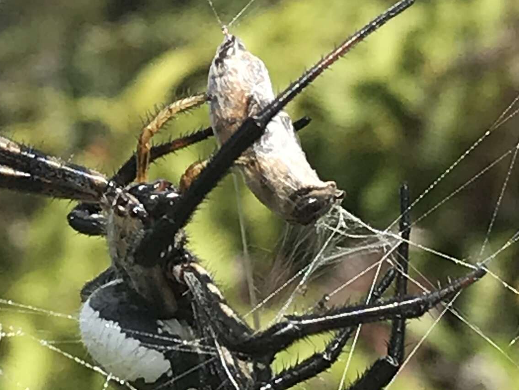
The true length of the wrapped prey, not its pixel size, is 0.015 metres.
The camera's distance to the wrapped prey comes out to 0.108 metres.
The straight-line distance between the wrapped prey located at column 275, row 146 and the spider located at column 156, row 262 is 0.015 metres.
Side to side, the width of the wrapped prey is about 0.005 metres.
